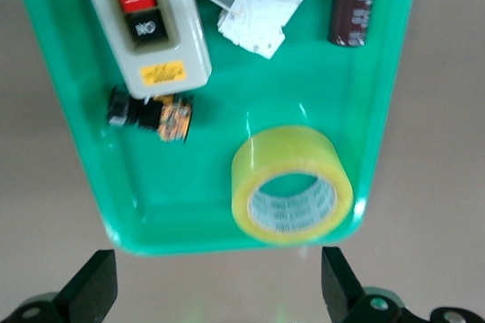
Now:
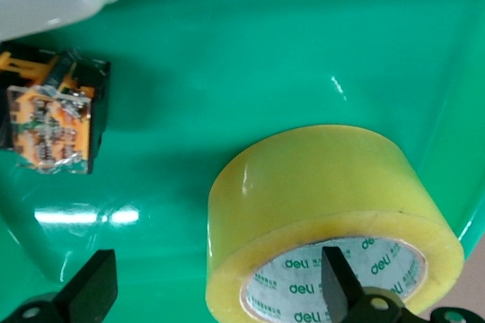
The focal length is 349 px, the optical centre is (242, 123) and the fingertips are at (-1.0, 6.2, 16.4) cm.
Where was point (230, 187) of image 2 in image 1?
[244, 153]
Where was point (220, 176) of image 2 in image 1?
[238, 150]
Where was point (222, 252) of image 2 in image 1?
[240, 179]
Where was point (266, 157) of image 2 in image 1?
[260, 139]
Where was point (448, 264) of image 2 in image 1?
[344, 190]
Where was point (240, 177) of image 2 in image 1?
[249, 147]
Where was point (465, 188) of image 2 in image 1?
[357, 158]
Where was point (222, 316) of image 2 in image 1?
[239, 216]
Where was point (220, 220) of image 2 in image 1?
[239, 168]
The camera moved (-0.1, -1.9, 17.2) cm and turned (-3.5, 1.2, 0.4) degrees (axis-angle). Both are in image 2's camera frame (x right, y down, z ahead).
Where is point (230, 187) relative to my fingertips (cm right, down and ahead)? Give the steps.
In image 1: (244, 153)
Lens distortion: small
Corrected for the turn = (244, 153) rotated by (3.5, -1.2, -0.4) degrees = (237, 132)
Shift in y = 132 − 187 = -55 px
Pixels from centre = 132 − 123 = 9 px
Depth = (focal length × move down − pixels from centre × move ahead) ÷ shift = (349 × (-1.9) − 9 × 17.2) ÷ (-55) = (-663.1 − 154.8) ÷ (-55) = -817.9 ÷ (-55) = 14.9 cm
Right of the camera = (x − centre x) × depth ÷ focal length = (230 − 242) × 14.9 ÷ 349 = -0.5 cm
Down from the camera = (y − centre y) × depth ÷ focal length = (187 − 123) × 14.9 ÷ 349 = 2.7 cm
From the fingertips = (right, down, depth) − fingertips = (-0.5, 2.7, 14.9) − (-1.0, 6.2, 16.4) = (0.5, -3.5, -1.5) cm
If I closed now, would that point be between the fingertips? no
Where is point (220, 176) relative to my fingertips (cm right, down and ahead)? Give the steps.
In image 1: (238, 150)
Lens distortion: small
Corrected for the turn = (238, 150) rotated by (3.5, -1.2, -0.4) degrees = (231, 129)
Shift in y = 129 − 176 = -47 px
Pixels from centre = 129 − 123 = 6 px
Depth = (focal length × move down − pixels from centre × move ahead) ÷ shift = (349 × (-1.9) − 6 × 17.2) ÷ (-47) = (-663.1 − 103.2) ÷ (-47) = -766.3 ÷ (-47) = 16.3 cm
Right of the camera = (x − centre x) × depth ÷ focal length = (220 − 242) × 16.3 ÷ 349 = -1.0 cm
Down from the camera = (y − centre y) × depth ÷ focal length = (176 − 123) × 16.3 ÷ 349 = 2.5 cm
From the fingertips = (right, down, depth) − fingertips = (-1.0, 2.5, 16.3) − (-1.0, 6.2, 16.4) = (0.0, -3.7, -0.1) cm
If I closed now, would that point be between the fingertips? no
